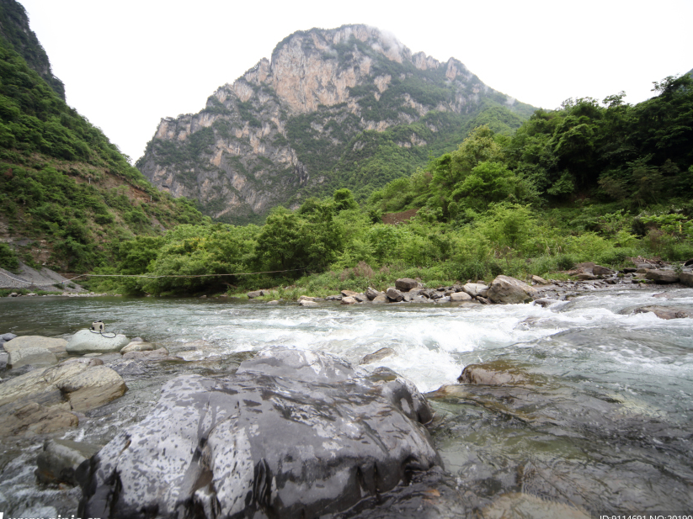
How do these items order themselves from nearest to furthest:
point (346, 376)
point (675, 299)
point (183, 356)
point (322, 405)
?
point (322, 405) < point (346, 376) < point (183, 356) < point (675, 299)

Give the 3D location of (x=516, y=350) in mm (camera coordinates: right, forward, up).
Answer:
(2963, 5280, -1557)

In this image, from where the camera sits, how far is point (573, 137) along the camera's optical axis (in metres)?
26.0

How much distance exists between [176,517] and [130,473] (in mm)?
393

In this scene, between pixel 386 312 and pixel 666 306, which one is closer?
pixel 666 306

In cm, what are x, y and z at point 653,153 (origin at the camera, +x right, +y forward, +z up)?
(2435, 2317, 844)

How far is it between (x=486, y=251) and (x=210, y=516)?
16600 mm

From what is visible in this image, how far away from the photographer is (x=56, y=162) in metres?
49.5

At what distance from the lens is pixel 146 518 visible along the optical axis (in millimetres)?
1678

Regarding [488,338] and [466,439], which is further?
[488,338]

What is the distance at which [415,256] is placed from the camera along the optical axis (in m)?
18.9

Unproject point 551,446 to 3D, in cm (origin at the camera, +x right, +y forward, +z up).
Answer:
(170, 254, -153)

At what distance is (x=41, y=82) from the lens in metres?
59.7

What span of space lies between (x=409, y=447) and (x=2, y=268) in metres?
46.3

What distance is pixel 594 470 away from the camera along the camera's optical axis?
2.21 m

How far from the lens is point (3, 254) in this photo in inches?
1307

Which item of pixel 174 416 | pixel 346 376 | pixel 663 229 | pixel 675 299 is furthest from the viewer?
pixel 663 229

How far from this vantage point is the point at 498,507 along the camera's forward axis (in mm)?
1958

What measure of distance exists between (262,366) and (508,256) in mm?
17214

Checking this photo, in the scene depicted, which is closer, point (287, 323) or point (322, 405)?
point (322, 405)

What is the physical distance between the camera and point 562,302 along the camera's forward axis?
949 centimetres

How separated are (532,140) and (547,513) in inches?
1441

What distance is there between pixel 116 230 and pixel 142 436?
189ft
